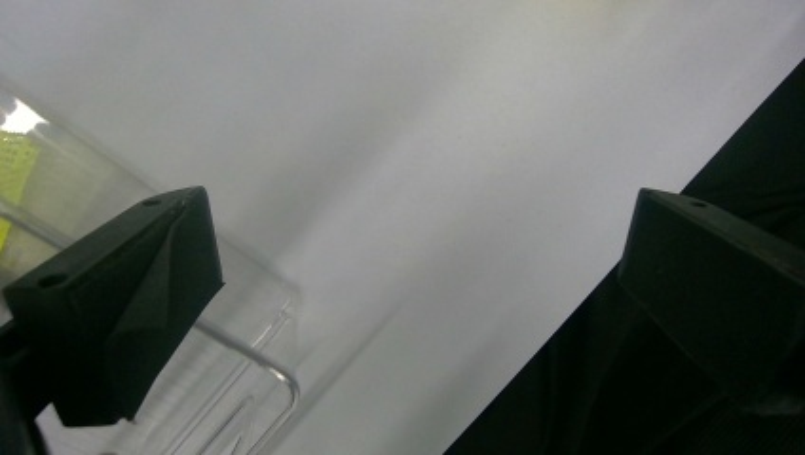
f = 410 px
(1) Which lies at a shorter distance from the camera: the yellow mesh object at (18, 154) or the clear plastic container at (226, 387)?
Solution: The yellow mesh object
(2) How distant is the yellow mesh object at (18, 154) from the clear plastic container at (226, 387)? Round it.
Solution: Approximately 5in
